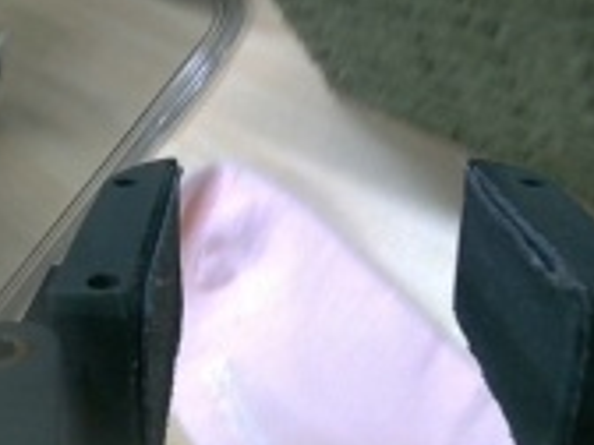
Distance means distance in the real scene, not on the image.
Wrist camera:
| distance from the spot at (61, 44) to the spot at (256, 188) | 6.6 inches. |
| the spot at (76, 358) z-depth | 2.8 inches. |
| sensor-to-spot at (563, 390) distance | 3.0 inches. |
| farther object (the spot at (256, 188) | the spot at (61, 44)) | The spot at (61, 44). |
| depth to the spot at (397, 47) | 8.9 inches. |
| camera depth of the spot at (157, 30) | 14.1 inches. |
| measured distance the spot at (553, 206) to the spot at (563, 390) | 0.9 inches. |
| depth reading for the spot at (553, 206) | 3.5 inches. |
